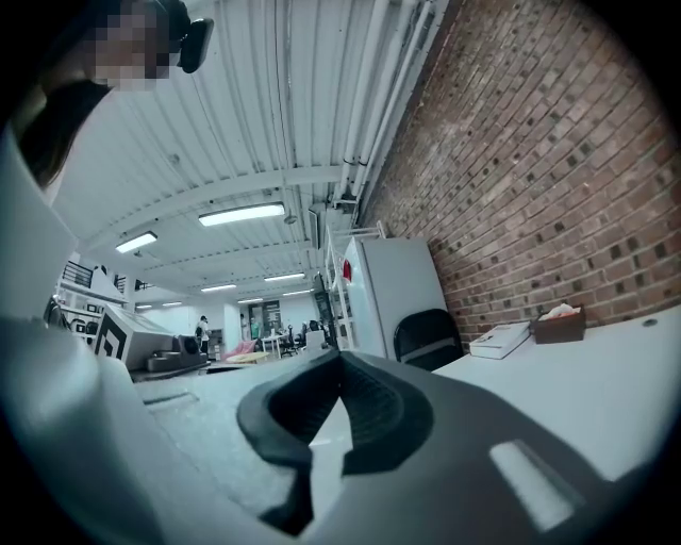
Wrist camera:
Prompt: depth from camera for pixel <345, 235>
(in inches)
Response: 68.2

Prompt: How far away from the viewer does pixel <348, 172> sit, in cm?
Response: 164.7

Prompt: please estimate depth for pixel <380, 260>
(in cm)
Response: 100.2

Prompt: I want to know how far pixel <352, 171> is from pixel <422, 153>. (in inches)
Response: 44.8

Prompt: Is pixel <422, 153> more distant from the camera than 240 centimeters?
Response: No

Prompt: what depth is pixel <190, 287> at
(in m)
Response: 3.645

